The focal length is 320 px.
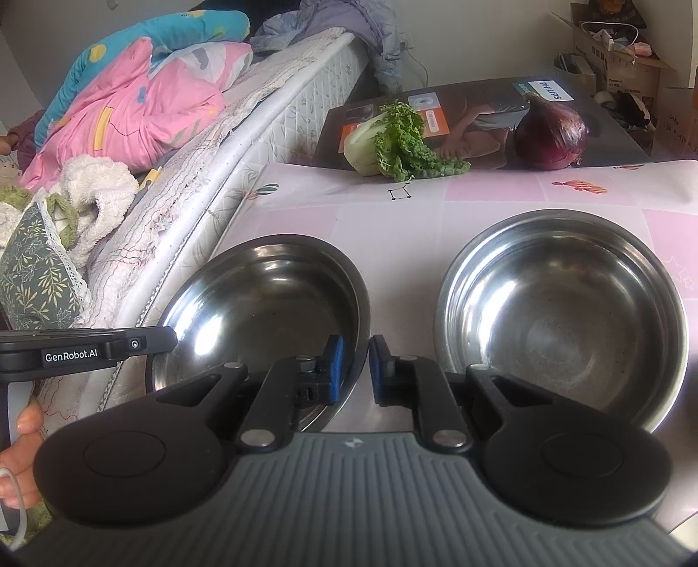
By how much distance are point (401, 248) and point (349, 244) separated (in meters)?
0.052

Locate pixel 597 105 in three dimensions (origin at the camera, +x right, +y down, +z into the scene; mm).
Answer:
(449, -296, 418)

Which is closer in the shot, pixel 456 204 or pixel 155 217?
pixel 456 204

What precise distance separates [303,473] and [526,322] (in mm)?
193

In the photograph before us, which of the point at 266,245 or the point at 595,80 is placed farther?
the point at 595,80

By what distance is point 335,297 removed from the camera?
19.3 cm

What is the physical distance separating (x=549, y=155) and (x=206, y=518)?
16.32 inches

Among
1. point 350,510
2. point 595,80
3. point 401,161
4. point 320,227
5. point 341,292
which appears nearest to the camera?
point 350,510

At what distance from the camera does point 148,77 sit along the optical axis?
58.7cm

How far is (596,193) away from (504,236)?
15.9 centimetres

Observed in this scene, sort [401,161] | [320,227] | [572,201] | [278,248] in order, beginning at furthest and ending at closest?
[401,161]
[320,227]
[572,201]
[278,248]

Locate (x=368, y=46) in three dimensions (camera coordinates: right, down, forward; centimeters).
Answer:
(6.2, -87.5, 108.2)

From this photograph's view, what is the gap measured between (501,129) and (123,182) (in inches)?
25.57

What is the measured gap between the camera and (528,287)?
0.671 feet

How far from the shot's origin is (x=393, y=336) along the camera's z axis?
235mm

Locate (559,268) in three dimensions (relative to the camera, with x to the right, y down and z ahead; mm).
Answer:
(146, 1, 199)

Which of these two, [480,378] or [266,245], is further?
[266,245]

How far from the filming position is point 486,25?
1.132m

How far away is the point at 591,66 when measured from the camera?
0.936 meters

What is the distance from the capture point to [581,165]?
34.4 cm

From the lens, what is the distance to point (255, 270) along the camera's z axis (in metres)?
0.215

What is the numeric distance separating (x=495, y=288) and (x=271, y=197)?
12.35 inches

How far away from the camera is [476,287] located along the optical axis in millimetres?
197
